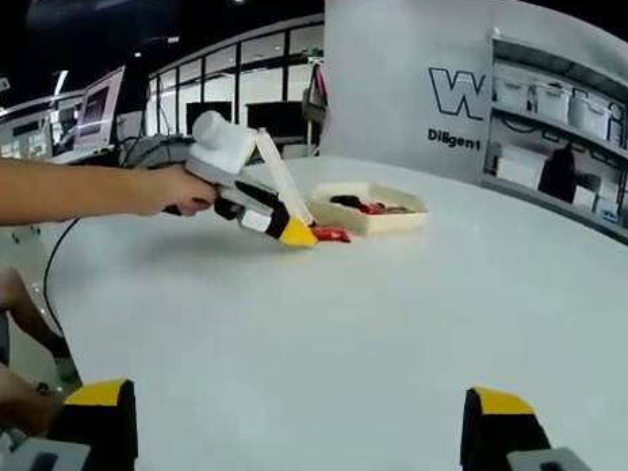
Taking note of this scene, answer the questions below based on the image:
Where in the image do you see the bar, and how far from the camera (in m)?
[329,237], 0.389 m

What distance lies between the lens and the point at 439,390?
0.538 feet

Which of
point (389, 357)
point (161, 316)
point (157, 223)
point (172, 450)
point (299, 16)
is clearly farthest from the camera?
point (299, 16)

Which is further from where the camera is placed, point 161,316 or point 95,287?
point 95,287

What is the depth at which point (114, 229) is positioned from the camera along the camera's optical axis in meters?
0.405

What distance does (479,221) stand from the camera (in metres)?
0.544

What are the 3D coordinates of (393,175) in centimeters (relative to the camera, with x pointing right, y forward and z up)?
(27.2, 94.1, 20.8)

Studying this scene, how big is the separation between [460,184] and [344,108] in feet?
6.954

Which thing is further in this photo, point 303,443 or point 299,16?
point 299,16

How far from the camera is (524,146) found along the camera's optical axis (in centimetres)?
196.7

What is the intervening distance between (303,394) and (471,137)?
279.8cm

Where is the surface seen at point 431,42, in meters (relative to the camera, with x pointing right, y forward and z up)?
(1.154, 2.134, 1.885)

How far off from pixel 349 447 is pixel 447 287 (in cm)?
22.0

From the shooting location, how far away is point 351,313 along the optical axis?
24.6cm

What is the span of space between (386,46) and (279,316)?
2.984 metres

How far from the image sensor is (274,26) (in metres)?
3.208

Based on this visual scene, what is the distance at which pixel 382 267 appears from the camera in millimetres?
330

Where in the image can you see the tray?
(375, 210)

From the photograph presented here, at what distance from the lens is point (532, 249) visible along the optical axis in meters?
0.425
